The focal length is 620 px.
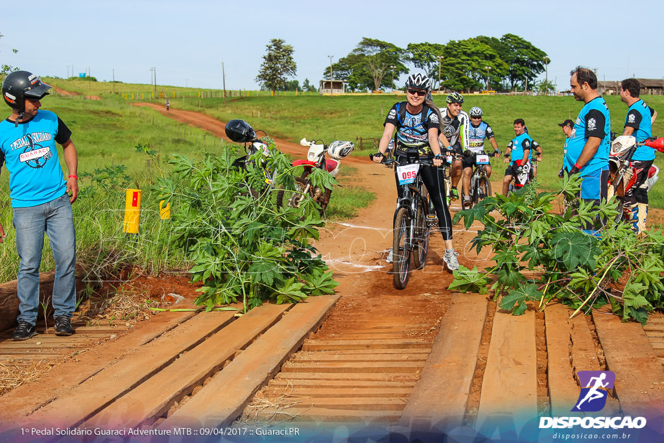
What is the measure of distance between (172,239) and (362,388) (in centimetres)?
294

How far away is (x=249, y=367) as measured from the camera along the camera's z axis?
3965 millimetres

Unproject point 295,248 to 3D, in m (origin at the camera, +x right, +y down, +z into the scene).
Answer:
(-0.36, 0.26, 6.07)

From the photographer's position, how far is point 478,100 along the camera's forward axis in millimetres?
63875

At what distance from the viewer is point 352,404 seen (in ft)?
11.4

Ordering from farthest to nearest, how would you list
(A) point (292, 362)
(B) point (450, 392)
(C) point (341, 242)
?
(C) point (341, 242) → (A) point (292, 362) → (B) point (450, 392)

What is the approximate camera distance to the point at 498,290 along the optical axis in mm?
5324

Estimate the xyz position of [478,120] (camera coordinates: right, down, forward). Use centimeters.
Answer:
(264, -181, 1126)

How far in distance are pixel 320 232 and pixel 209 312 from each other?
4.62 m

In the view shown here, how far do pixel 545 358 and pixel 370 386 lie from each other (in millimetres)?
1198

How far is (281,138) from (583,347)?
35.7 m

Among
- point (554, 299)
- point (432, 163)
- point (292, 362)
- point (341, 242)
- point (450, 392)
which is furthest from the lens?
point (341, 242)

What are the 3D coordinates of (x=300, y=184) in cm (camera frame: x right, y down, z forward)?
(-49, -58, 973)

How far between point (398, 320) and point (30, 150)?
3.23 meters

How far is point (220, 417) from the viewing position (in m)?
3.21

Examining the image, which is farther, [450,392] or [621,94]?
[621,94]

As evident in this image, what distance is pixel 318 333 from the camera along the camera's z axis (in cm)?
492

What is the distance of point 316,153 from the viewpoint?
10031 millimetres

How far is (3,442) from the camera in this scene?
302 centimetres

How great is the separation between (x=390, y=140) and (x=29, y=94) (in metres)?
3.44

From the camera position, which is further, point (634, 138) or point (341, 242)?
point (341, 242)

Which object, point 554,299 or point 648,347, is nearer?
point 648,347

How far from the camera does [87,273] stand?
6.01 m
